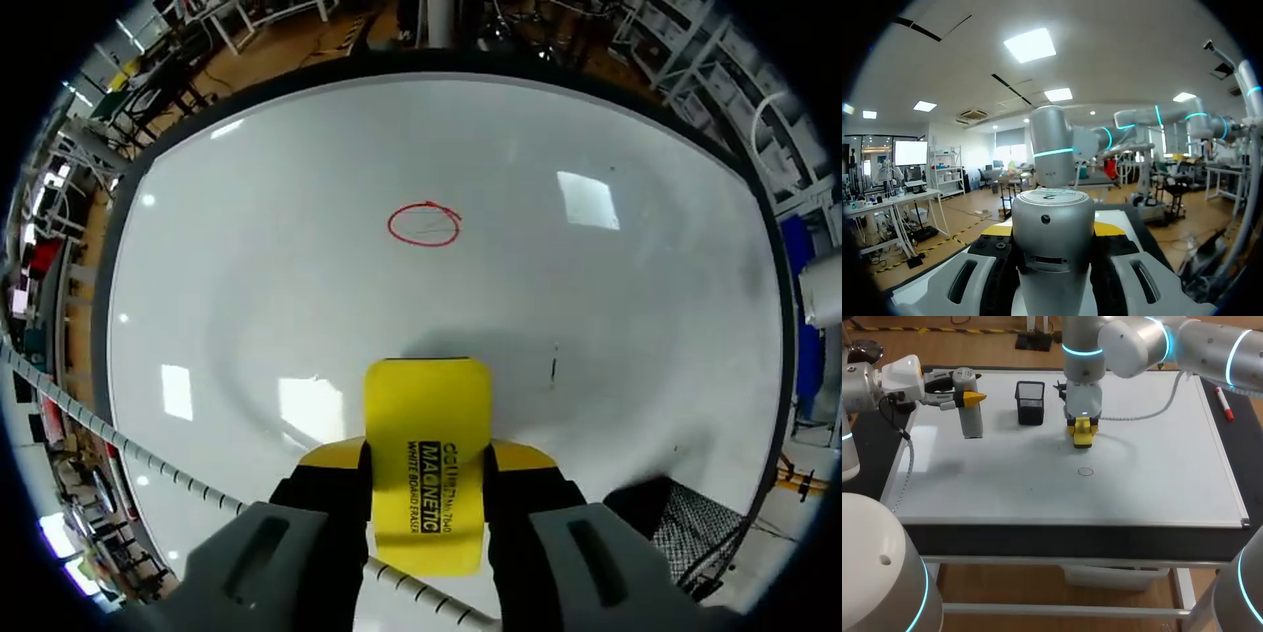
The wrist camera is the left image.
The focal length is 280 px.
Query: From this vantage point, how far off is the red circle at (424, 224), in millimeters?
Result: 151mm.
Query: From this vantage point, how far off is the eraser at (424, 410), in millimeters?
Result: 97mm.
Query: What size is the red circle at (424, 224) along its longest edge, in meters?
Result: 0.042m.
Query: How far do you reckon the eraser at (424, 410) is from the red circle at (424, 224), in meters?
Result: 0.103m.
